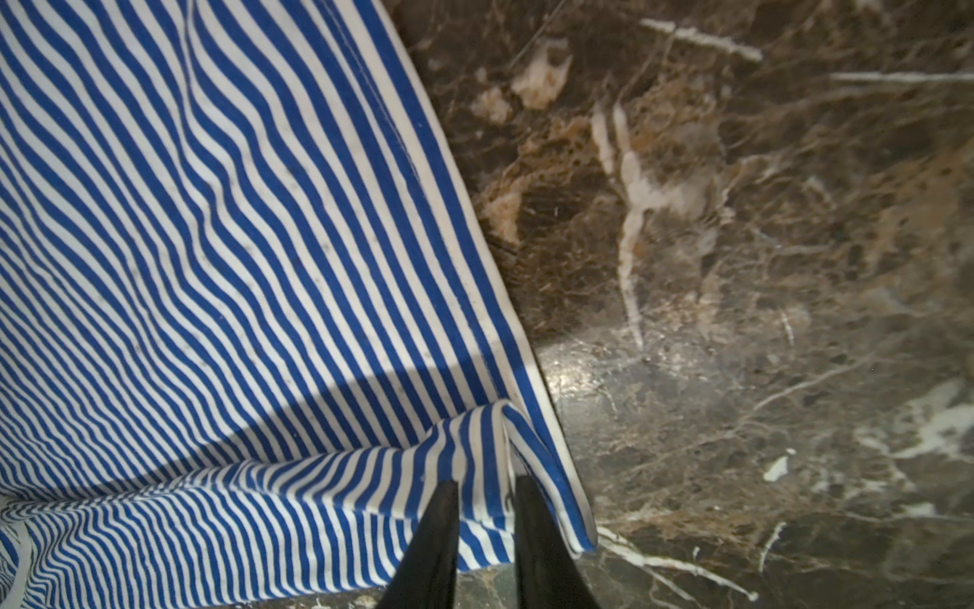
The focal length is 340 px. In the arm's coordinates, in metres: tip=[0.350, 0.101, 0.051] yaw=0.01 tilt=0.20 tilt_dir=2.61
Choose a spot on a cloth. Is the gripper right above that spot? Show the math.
Cloth: at (237, 265)
Spot straight below the gripper: (496, 453)
Offset right in the image ≈ -0.102 m
Offset up in the image ≈ 0.048 m
Image right, in the arm's axes = (cos(yaw), sin(yaw)) = (cos(0.01), sin(0.01)) = (1.000, 0.010)
Image up, in the arm's axes = (-sin(yaw), cos(yaw)) = (-0.010, 1.000)
Move = offset right · image right + offset up · image up = -0.102 · (1.000, 0.010) + 0.048 · (-0.010, 1.000) = (-0.102, 0.047) m
New position = tip + move = (0.350, 0.101) + (-0.102, 0.047) = (0.248, 0.148) m
Length of the move = √((-0.102)² + 0.047²) = 0.112 m
Lined up (within 0.02 m)? 0.112 ≥ 0.02, so no
